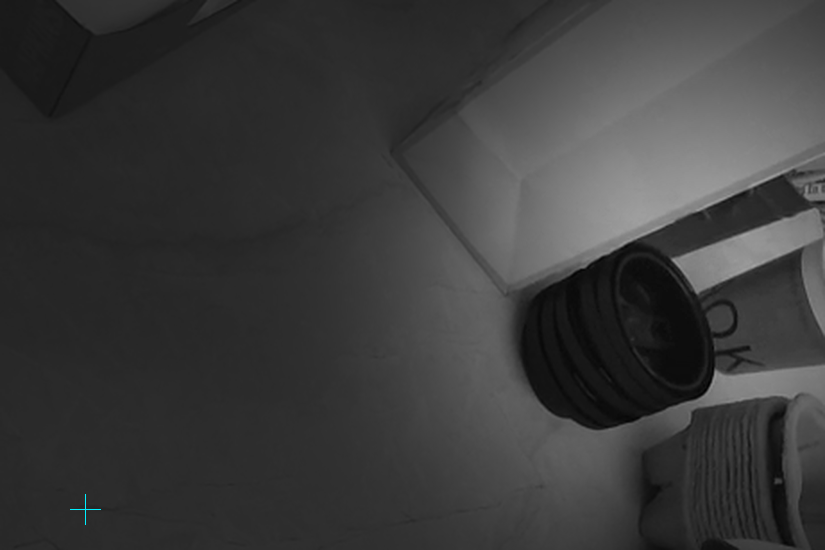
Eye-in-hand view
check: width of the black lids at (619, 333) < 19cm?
yes
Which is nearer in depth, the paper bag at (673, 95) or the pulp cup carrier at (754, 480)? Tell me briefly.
Going with the paper bag.
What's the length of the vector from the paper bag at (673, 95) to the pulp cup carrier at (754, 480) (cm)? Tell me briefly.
Straight line: 20.5cm.
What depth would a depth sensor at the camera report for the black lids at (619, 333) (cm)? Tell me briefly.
35.3cm from the camera.
